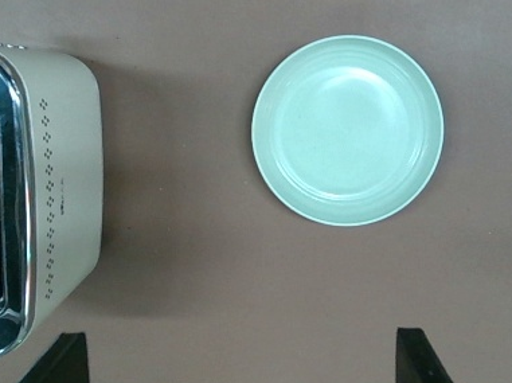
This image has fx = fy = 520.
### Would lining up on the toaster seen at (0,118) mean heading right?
No.

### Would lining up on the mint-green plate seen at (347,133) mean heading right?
Yes.

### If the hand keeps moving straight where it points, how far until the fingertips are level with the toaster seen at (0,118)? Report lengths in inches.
I'd say 8.7 inches.

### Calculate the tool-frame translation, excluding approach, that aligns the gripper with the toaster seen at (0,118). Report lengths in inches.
Shift 7.6 inches left and 2.5 inches up.

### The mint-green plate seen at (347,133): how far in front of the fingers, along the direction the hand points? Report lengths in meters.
0.396 meters forward.

